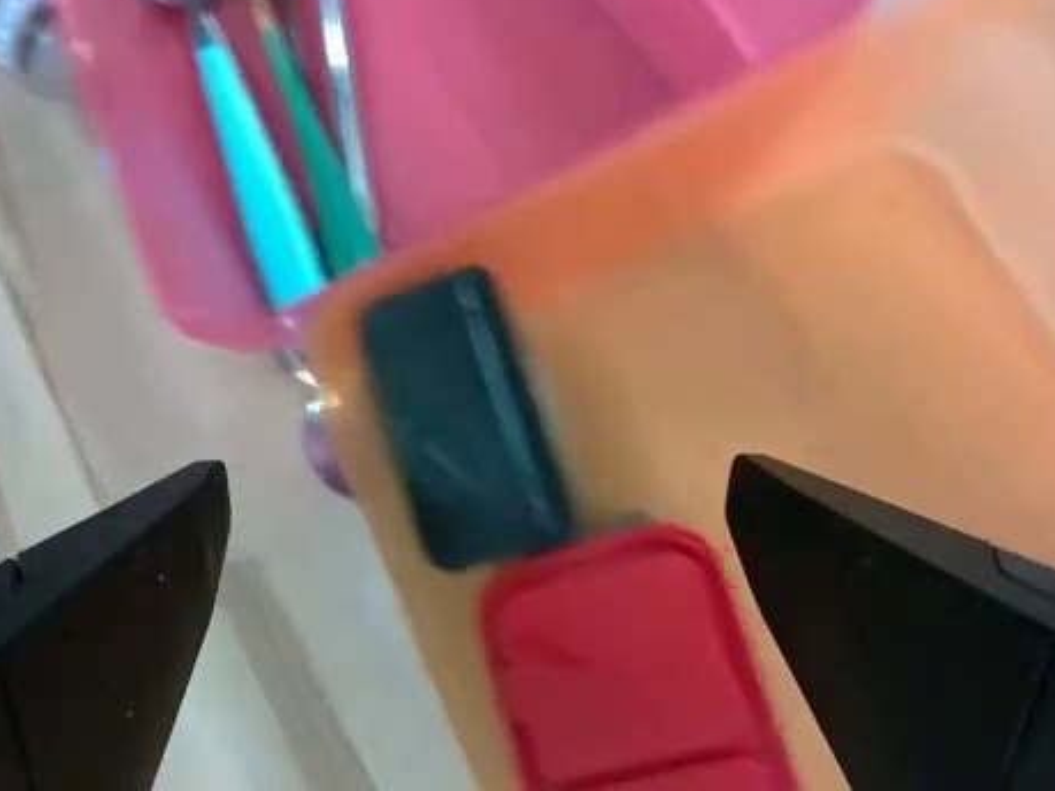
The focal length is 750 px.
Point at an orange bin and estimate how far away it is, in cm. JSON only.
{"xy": [890, 237], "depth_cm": 21.4}
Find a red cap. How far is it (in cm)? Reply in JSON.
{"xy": [633, 663], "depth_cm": 13.4}
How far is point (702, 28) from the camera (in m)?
0.235
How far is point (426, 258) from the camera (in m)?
0.174
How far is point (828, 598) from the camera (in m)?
0.090
